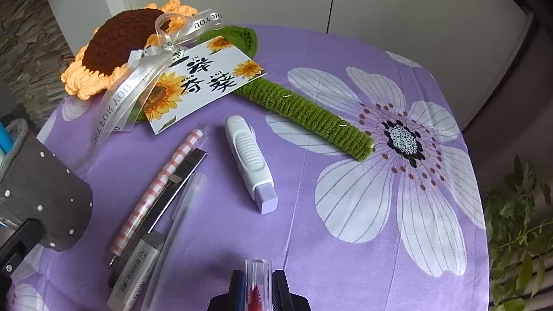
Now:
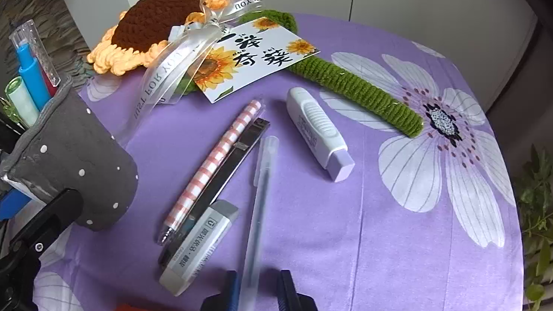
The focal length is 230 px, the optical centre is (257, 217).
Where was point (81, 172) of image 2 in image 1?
[40, 207]
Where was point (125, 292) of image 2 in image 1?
[82, 306]
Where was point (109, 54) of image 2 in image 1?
[77, 76]
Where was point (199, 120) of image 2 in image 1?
[147, 149]
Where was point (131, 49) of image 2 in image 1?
[97, 72]
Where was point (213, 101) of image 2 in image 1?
[157, 132]
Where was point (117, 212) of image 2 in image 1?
[74, 237]
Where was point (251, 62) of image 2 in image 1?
[196, 89]
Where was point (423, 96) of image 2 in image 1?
[385, 112]
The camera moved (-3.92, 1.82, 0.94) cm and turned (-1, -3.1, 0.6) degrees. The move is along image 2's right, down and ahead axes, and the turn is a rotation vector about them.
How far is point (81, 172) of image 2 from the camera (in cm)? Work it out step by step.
In image 1: (40, 207)
Lens distortion: too large to triangulate
Estimated depth ≈ 9.8 cm
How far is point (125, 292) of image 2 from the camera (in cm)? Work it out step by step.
In image 1: (82, 306)
Lens distortion: too large to triangulate
Estimated depth ≈ 12.8 cm
